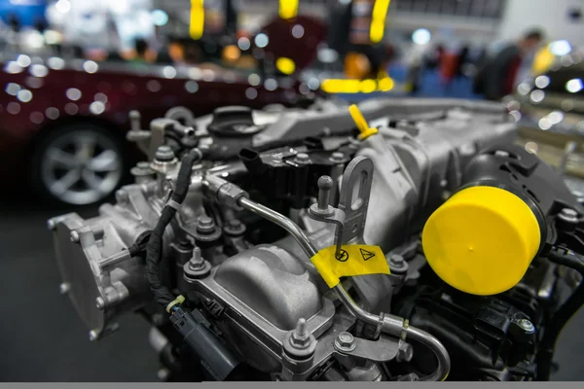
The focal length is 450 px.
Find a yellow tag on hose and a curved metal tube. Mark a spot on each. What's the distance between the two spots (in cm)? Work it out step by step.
Yellow tag on hose: at (349, 263), depth ≈ 33.5 cm
Curved metal tube: at (346, 297), depth ≈ 31.9 cm
Gap across the image ≈ 2.2 cm
Depth gap = 33.5 - 31.9 = 1.6 cm
Distance = sqrt(gap across the image^2 + depth gap^2) = sqrt(2.2^2 + 1.6^2) = 2.7 cm
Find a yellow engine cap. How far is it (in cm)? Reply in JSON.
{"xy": [482, 240], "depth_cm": 31.4}
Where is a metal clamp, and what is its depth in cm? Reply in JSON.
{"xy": [346, 202], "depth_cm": 32.3}
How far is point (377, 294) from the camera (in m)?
0.35
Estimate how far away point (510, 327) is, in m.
0.34
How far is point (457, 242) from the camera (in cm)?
32.6
